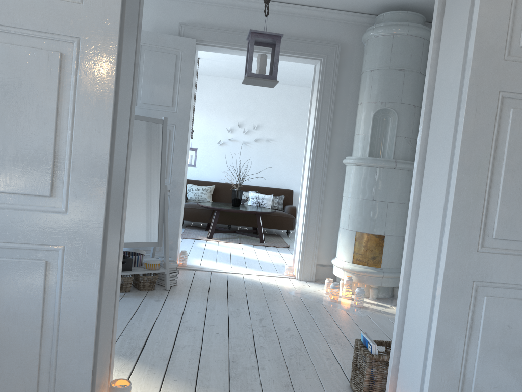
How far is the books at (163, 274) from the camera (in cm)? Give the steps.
Edges: (157, 274), (178, 273)
Physical span ~ 19.2 cm
Span in the image = sqrt((178 - 157)**2 + (274 - 273)**2) = 21 px
Focal length ~ 450 px
Depth = focal length * physical span / span in the image = 450 * 19.2 / 21 = 411.4 cm
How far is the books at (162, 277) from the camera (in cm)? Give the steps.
Edges: (157, 276), (177, 277)
Physical span ~ 18.5 cm
Span in the image = sqrt((177 - 157)**2 + (277 - 276)**2) = 20 px
Depth = focal length * physical span / span in the image = 450 * 18.5 / 20 = 416.2 cm
